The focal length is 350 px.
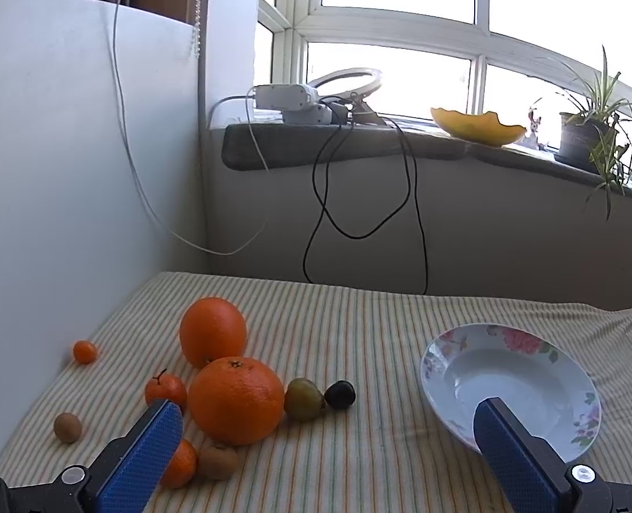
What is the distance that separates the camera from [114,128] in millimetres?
357

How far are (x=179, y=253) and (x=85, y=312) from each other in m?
0.237

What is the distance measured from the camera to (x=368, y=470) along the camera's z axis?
0.210 metres

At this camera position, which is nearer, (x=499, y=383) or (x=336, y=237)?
(x=499, y=383)

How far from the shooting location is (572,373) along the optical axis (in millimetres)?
258

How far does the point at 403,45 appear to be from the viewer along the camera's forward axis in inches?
43.62

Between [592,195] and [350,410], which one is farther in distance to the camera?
[592,195]

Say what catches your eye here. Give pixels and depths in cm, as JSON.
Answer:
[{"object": "greenish plum", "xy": [303, 399], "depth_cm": 25.5}, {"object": "dark plum", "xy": [340, 395], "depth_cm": 26.4}]

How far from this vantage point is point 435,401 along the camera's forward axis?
23.9cm

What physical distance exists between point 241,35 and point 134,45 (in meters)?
0.385

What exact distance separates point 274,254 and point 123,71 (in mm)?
423

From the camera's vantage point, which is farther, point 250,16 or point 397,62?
point 397,62

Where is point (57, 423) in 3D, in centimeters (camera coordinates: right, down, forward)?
(-21.7, 12.8, 20.2)

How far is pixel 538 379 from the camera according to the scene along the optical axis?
276mm

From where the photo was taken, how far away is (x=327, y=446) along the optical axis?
0.232 metres

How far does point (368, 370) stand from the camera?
1.025ft

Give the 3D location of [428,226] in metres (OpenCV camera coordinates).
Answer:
(0.200, -0.057, 0.598)

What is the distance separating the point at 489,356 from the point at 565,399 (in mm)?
93
